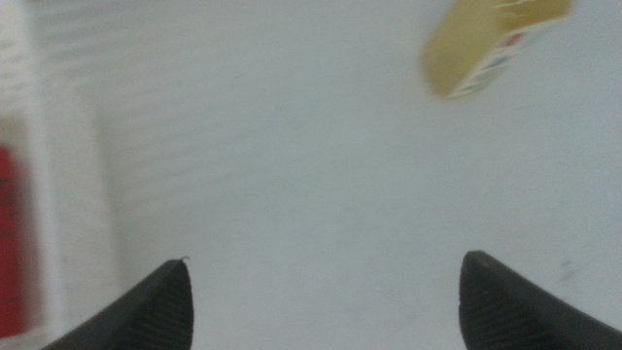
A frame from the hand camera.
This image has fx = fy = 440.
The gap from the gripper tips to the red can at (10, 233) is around 27.5cm.
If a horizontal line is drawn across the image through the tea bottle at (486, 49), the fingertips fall below it.
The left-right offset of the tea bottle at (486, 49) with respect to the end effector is 12.7cm right.
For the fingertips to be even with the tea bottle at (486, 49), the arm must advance 24.3cm.
